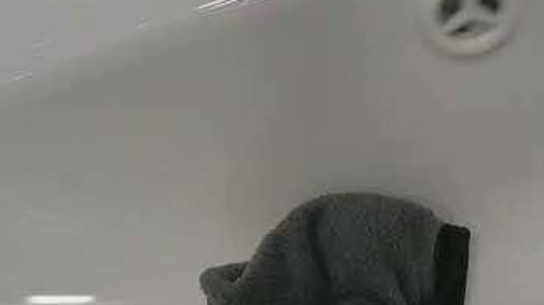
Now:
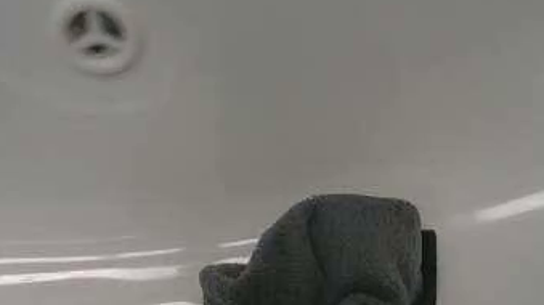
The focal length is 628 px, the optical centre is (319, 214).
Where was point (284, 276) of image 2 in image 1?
moved
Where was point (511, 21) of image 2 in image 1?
out of view
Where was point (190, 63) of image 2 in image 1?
out of view
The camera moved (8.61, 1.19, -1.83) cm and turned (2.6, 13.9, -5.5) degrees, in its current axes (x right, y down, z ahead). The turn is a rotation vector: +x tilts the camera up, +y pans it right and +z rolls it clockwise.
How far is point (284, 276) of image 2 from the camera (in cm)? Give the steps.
In image 1: it moved, so can't triangulate
Depth by eye ≈ 18.7 cm
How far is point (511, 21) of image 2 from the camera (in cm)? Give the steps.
In image 1: out of view, so can't triangulate
Depth by eye ≈ 23.6 cm
